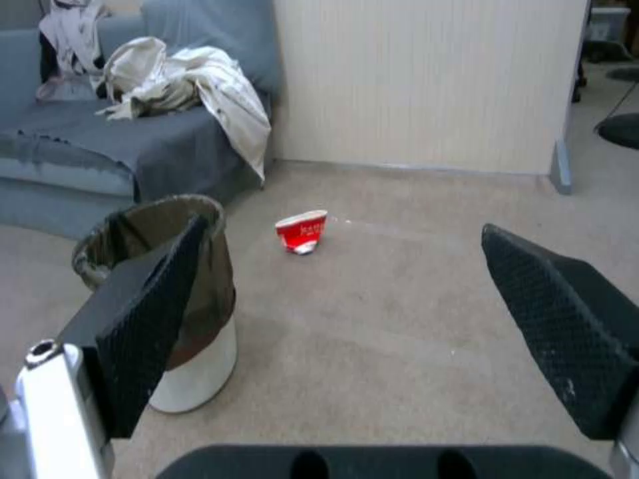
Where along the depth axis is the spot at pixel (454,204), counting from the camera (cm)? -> 111.7
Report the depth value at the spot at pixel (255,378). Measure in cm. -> 64.5
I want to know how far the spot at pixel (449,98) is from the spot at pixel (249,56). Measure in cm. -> 80.2
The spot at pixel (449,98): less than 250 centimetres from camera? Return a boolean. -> True
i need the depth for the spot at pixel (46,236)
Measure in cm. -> 122.2
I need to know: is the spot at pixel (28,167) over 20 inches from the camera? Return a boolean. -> True
